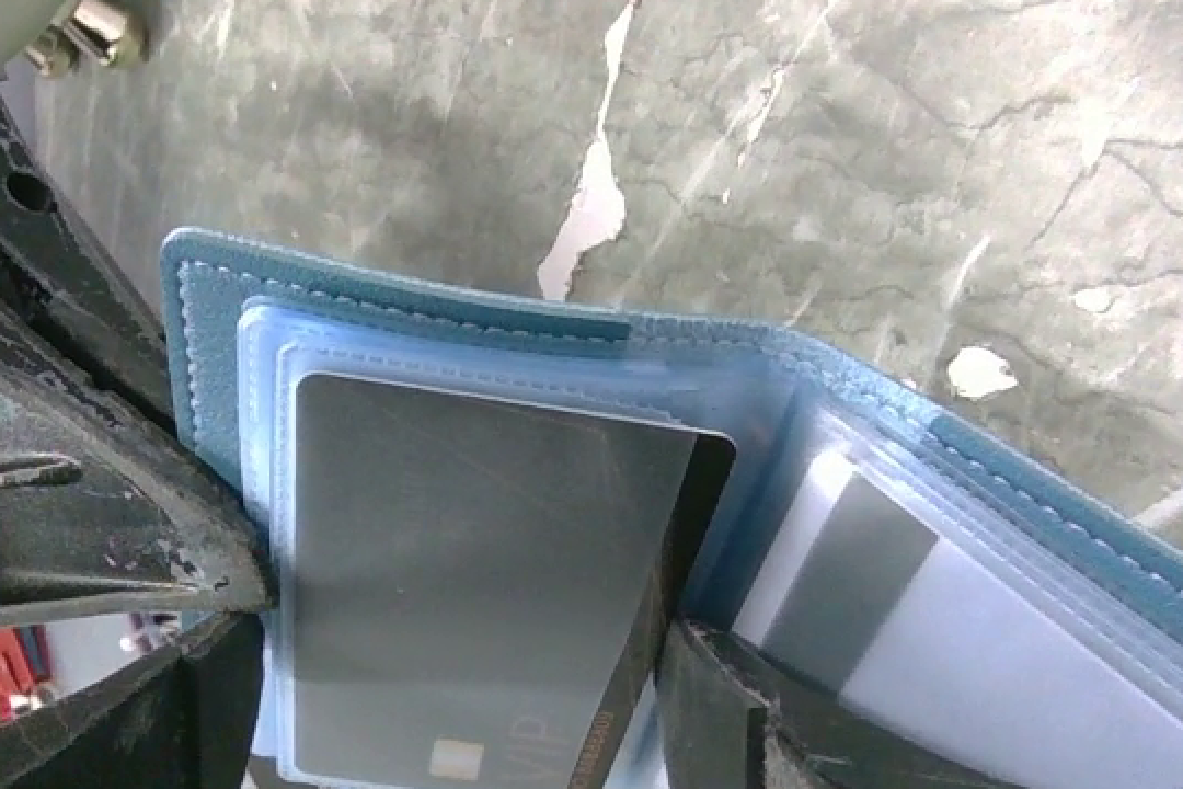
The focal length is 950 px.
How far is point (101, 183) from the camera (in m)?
0.459
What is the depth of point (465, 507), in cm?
12.5
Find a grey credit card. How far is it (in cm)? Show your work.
Location: (498, 516)
Endpoints: (293, 573), (661, 627)
Size in the image = sqrt((661 - 293)^2 + (627 - 573)^2) = 372 px
Actual size ≈ 5.3 cm
Depth = focal length * actual size / size in the image = 950 * 5.3 / 372 = 13.5 cm
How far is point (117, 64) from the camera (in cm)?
38.0
